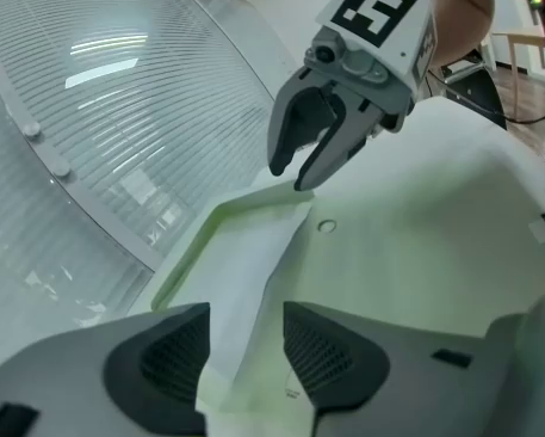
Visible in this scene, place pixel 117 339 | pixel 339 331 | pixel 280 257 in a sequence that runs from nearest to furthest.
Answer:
1. pixel 117 339
2. pixel 339 331
3. pixel 280 257

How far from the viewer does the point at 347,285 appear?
197mm

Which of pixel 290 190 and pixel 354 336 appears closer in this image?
pixel 354 336

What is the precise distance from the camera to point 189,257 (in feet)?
1.11

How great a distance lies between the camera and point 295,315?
87 millimetres

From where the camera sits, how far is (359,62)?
113mm

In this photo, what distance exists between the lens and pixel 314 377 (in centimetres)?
7.2

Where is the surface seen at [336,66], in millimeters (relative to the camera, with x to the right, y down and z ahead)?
(58, -128, 123)

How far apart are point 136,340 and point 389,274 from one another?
227 millimetres

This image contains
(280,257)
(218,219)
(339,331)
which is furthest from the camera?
(218,219)

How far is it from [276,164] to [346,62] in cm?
11.3

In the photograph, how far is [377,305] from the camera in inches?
6.54

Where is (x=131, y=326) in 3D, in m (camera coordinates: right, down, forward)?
(-0.052, 0.041, 0.050)

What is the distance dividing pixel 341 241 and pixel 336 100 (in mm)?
176

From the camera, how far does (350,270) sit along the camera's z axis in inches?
8.24

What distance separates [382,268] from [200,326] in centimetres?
19.9

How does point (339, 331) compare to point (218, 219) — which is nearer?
point (339, 331)

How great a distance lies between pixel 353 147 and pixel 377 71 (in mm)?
66

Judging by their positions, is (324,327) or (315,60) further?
(315,60)

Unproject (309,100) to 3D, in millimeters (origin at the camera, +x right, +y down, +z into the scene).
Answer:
(38, -115, 158)

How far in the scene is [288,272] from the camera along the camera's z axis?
24.4 cm

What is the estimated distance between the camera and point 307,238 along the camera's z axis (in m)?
0.28

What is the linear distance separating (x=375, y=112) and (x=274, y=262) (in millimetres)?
221
